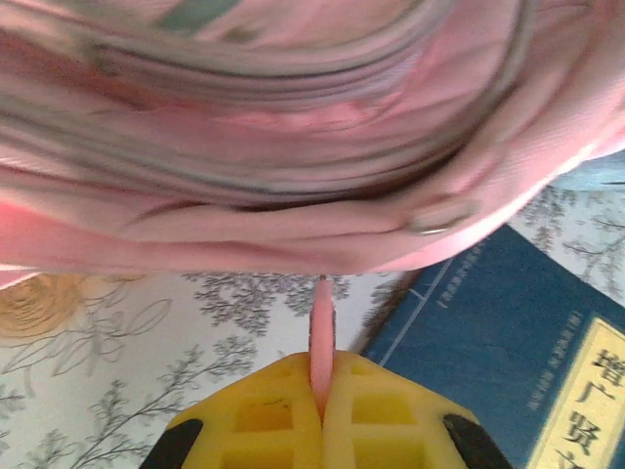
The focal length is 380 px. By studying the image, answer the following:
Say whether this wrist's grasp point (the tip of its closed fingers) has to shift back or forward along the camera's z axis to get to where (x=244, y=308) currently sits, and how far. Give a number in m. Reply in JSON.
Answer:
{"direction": "forward", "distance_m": 0.078}

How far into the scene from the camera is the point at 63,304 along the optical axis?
155mm

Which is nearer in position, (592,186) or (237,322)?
(237,322)

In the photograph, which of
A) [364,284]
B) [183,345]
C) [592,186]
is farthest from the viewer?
[592,186]

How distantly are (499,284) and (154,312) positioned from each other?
166 mm

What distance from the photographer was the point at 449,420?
62 mm

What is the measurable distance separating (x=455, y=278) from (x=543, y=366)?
5.8 cm

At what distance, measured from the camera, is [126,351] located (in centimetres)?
15.6

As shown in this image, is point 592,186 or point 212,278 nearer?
point 212,278

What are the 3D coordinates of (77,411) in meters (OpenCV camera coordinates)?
(-0.092, 0.069, 0.146)

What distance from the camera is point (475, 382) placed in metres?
0.175

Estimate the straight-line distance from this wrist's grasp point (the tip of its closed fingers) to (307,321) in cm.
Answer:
8.4

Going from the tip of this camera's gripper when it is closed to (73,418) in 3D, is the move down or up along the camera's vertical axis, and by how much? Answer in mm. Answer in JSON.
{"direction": "down", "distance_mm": 36}

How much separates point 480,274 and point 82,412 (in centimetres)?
18.8

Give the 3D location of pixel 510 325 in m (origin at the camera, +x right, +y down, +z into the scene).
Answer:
(0.096, 0.045, 0.187)

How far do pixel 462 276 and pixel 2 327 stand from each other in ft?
0.664

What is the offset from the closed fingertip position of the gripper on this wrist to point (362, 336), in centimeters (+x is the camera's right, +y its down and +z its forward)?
(2.1, 1.4, 8.7)

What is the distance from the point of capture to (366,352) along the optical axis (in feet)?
0.568

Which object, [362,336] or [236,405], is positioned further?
[362,336]

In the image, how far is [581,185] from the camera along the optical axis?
0.215 meters

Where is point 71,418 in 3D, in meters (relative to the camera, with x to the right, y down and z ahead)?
(-0.094, 0.071, 0.145)

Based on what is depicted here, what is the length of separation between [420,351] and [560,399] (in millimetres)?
71

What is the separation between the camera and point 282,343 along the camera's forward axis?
17.1 cm

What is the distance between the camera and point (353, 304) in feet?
0.605

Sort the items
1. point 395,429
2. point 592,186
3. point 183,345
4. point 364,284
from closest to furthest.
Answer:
point 395,429, point 183,345, point 364,284, point 592,186

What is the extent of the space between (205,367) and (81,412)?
4.8 centimetres

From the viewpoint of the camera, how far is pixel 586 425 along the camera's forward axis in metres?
0.174
